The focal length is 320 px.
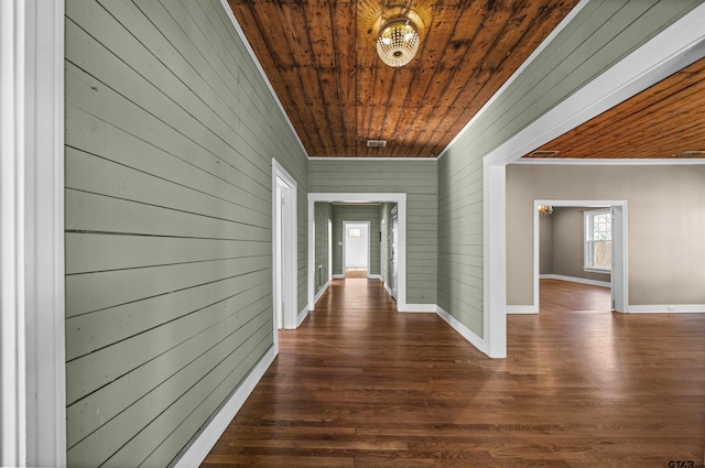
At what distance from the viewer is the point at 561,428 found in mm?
2090

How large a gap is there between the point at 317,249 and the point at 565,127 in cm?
525

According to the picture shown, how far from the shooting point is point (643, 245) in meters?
5.59

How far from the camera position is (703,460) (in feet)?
6.16

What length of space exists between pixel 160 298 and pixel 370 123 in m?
3.29

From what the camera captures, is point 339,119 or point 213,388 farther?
point 339,119

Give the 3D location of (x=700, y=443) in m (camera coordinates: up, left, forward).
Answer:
(-1.27, -2.11, 1.91)

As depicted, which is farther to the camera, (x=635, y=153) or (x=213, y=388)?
(x=635, y=153)

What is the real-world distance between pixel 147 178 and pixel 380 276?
9.39 meters

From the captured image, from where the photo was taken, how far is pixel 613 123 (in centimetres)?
378

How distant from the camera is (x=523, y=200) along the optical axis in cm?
578

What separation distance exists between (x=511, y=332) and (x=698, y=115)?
3197 mm

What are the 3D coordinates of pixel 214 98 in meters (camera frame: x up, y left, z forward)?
(0.80, 0.82, 1.86)

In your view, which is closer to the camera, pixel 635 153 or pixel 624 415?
pixel 624 415

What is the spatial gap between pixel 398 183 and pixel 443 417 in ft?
12.9

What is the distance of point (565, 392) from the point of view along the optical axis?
2582 millimetres

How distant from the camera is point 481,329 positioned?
3547 millimetres

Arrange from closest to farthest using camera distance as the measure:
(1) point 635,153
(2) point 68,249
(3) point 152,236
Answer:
1. (2) point 68,249
2. (3) point 152,236
3. (1) point 635,153

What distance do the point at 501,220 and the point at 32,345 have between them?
137 inches

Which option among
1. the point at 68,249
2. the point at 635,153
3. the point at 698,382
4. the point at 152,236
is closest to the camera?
the point at 68,249

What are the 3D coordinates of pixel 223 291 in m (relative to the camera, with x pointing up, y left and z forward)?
(-0.36, 0.81, 1.98)

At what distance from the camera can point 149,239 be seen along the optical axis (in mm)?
1259

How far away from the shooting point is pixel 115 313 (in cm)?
108
